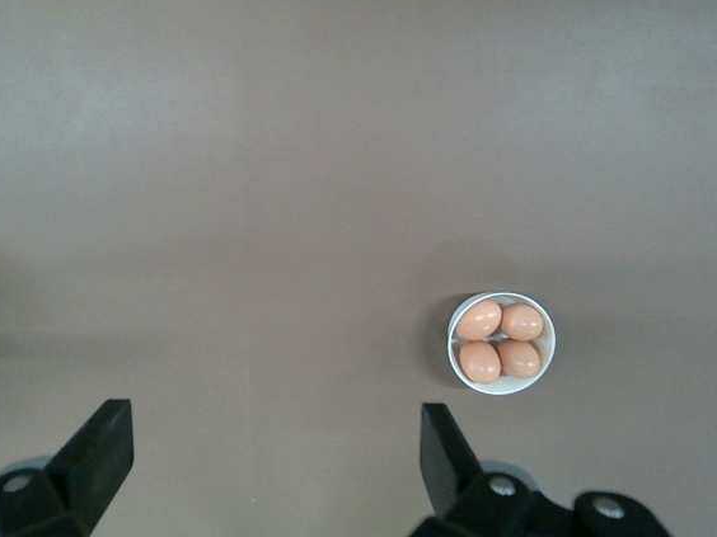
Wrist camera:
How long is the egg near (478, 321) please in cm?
Maybe 5.2 cm.

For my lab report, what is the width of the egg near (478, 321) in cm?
roughly 3.7 cm

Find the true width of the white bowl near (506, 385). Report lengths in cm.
Maybe 11.7 cm.

